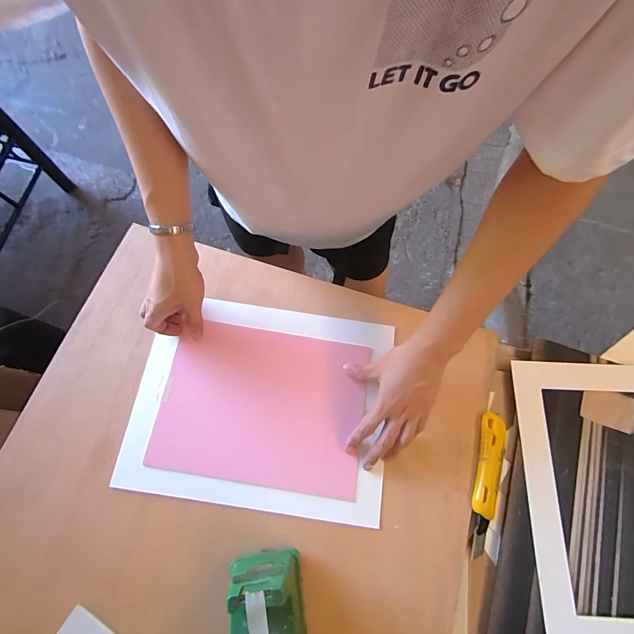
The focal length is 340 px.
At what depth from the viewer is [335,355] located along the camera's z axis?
49.1cm

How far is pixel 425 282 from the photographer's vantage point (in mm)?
1397

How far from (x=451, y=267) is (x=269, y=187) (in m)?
1.195

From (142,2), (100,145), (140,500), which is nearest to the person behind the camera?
(142,2)

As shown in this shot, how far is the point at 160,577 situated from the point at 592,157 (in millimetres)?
592

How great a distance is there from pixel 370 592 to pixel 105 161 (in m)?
1.818

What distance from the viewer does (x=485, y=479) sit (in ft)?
1.440

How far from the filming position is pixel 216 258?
1.751 ft

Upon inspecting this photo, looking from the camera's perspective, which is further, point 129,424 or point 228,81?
point 129,424

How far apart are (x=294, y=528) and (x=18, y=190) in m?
1.766

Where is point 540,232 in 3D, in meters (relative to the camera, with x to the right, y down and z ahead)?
(0.223, -0.084, 0.337)

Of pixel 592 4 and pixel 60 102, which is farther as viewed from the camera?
pixel 60 102

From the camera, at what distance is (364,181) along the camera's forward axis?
35.7 centimetres

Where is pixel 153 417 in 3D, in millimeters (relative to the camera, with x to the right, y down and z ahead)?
(-219, 135, 454)

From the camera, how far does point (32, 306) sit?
47.61 inches

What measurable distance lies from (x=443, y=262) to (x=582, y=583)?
3.767 ft

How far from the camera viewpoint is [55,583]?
0.400 metres

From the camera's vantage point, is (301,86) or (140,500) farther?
(140,500)

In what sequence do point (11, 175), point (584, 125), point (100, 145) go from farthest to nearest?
point (100, 145) → point (11, 175) → point (584, 125)

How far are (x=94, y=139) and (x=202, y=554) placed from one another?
5.881 feet

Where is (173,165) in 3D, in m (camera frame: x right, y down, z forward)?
(-0.155, -0.164, 0.367)

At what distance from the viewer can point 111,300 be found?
0.505m

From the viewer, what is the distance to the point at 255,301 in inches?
19.79
